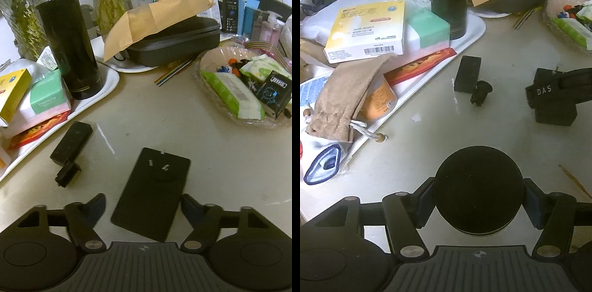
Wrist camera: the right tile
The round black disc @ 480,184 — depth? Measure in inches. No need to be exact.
5 inches, roughly.
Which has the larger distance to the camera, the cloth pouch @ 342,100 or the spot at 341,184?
The spot at 341,184 is further away.
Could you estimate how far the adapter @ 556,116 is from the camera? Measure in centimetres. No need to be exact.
Maybe 28 centimetres.
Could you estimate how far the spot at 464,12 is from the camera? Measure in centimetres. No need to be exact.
It's roughly 36 centimetres from the lens.
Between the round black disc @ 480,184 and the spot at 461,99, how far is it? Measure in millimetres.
It comes to 216 millimetres.
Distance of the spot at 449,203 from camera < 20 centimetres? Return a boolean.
true
